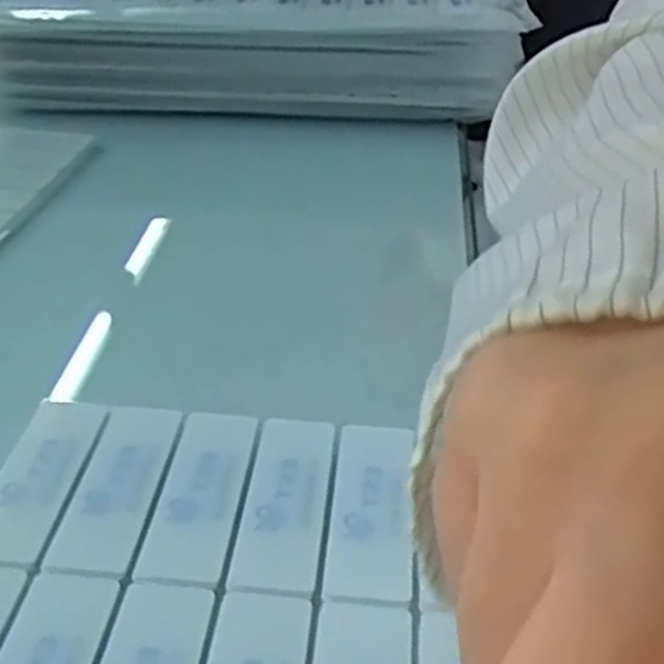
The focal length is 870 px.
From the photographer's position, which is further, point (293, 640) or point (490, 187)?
point (490, 187)

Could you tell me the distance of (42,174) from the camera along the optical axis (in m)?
0.489

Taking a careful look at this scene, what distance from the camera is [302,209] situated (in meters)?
0.550

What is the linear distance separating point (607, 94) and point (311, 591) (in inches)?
6.62

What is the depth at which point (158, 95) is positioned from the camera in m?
0.451

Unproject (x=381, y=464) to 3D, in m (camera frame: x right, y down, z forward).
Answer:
(0.013, 0.036, 0.233)

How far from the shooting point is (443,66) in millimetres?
431

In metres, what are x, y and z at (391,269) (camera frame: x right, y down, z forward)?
(0.040, -0.042, 0.586)

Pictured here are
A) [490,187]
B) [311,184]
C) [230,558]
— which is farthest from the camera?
[311,184]

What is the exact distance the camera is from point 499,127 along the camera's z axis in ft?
1.042

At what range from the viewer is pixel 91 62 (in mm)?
444

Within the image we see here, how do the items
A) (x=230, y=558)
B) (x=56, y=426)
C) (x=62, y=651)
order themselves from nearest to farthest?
(x=62, y=651), (x=230, y=558), (x=56, y=426)

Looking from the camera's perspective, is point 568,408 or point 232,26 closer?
point 568,408

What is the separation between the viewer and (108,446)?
0.770ft

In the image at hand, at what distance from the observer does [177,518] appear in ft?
0.706

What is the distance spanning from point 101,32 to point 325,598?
34.0 centimetres

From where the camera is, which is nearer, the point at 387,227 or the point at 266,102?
the point at 266,102

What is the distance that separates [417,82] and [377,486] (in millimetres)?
270

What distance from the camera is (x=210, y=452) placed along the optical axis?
0.235 metres

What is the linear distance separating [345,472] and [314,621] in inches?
1.87

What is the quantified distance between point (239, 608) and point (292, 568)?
0.017m

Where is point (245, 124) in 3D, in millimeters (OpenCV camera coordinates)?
(-47, -113, 470)

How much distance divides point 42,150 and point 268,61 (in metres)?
0.134
